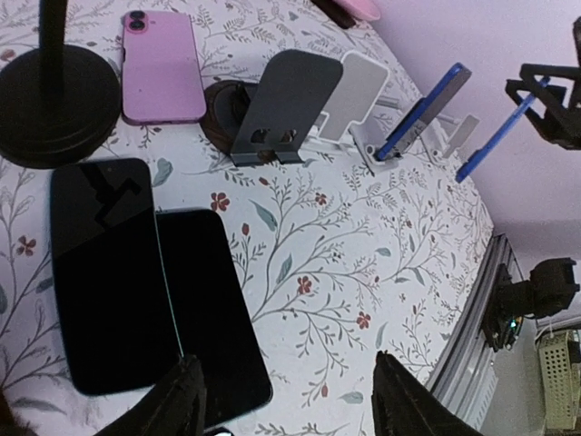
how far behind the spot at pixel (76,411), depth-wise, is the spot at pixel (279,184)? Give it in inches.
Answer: 5.8 inches
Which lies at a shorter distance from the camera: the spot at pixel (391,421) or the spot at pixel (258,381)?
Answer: The spot at pixel (391,421)
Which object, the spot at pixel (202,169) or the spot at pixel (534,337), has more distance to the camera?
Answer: The spot at pixel (534,337)
